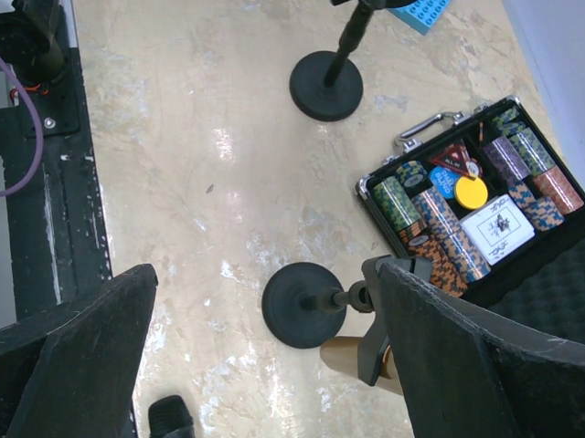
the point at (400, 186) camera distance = 537mm
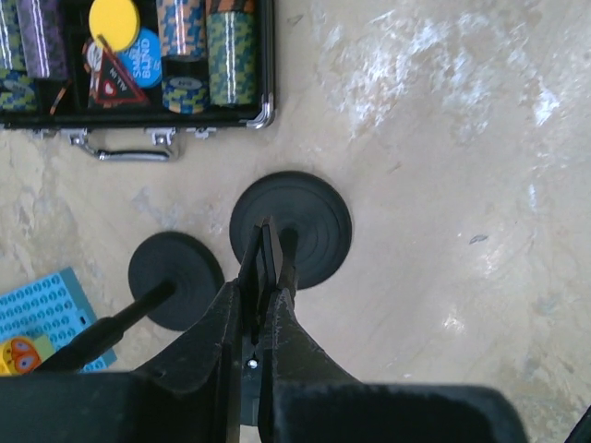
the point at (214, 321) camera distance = 100mm
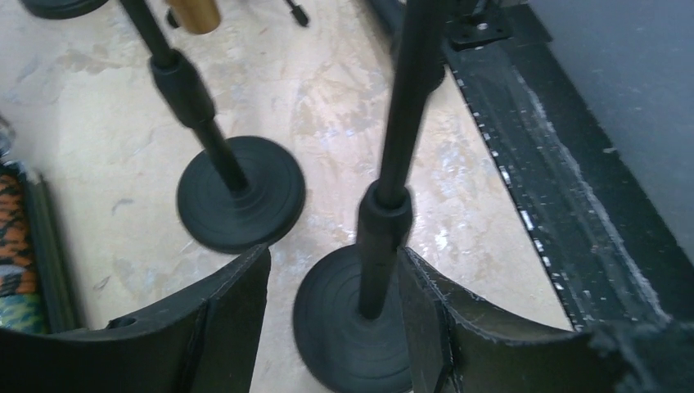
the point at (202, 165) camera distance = 306mm
